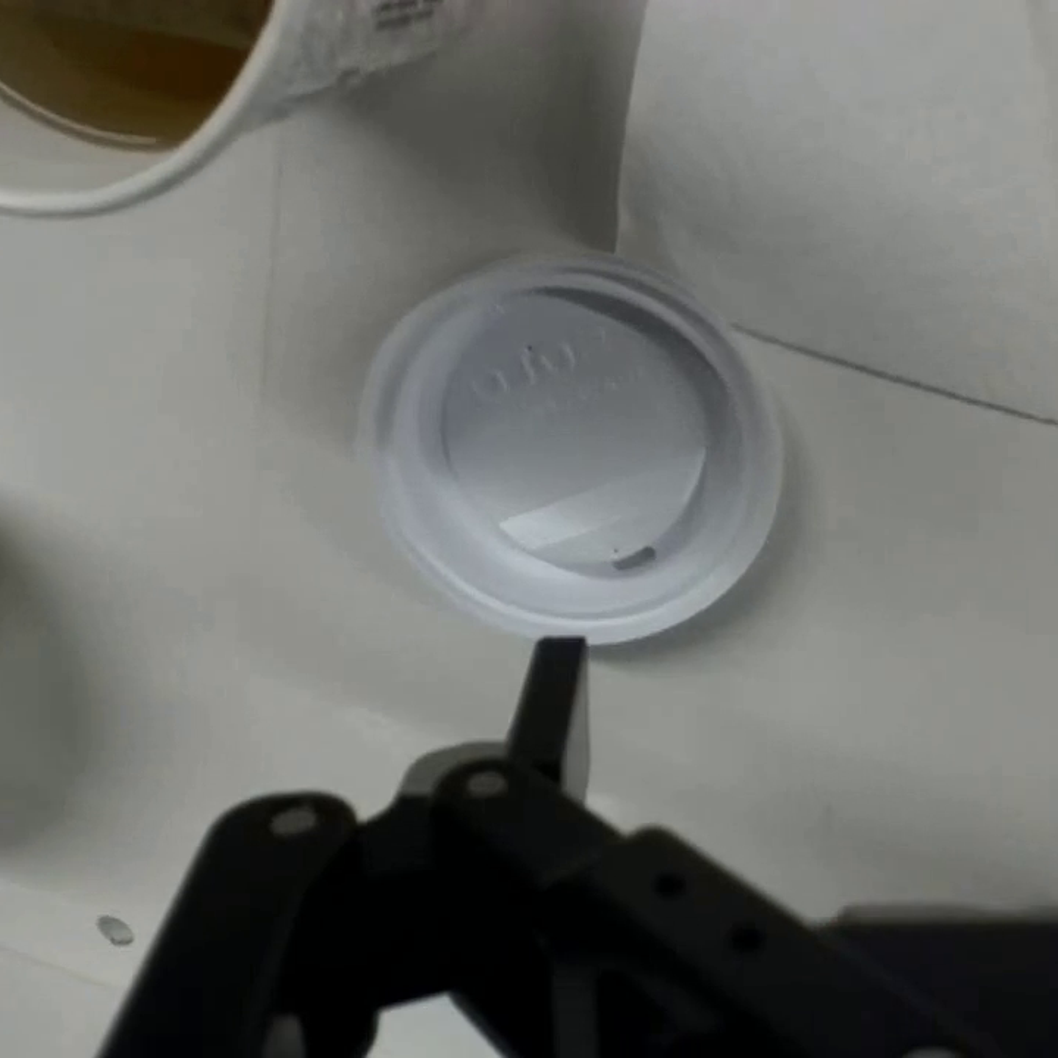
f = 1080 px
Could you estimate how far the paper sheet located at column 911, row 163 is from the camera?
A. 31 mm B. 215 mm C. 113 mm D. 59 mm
B. 215 mm
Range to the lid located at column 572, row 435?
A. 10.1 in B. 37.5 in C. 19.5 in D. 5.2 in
A. 10.1 in
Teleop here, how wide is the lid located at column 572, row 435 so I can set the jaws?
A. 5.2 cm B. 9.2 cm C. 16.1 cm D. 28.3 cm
B. 9.2 cm
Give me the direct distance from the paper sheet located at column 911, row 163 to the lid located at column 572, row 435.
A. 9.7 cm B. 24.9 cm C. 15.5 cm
A. 9.7 cm
